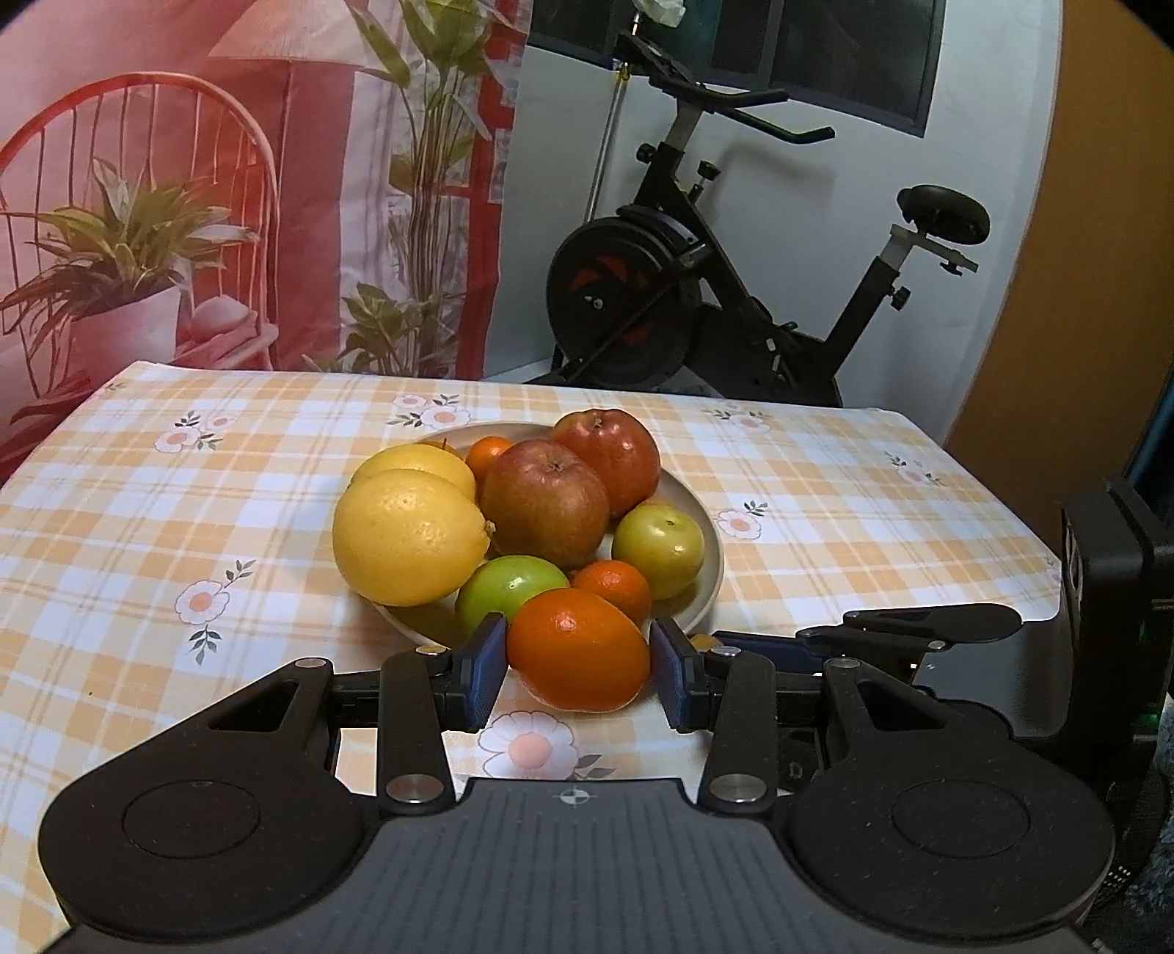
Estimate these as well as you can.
- I need to know whether the orange at [580, 657] is too wide for fingers that open to 2cm. Is it?
- yes
- Imagine the robot picked up the orange at [580, 657] and placed it at the fruit bowl at [425, 624]. Would it have moved the object closer to the camera or farther from the camera?
- farther
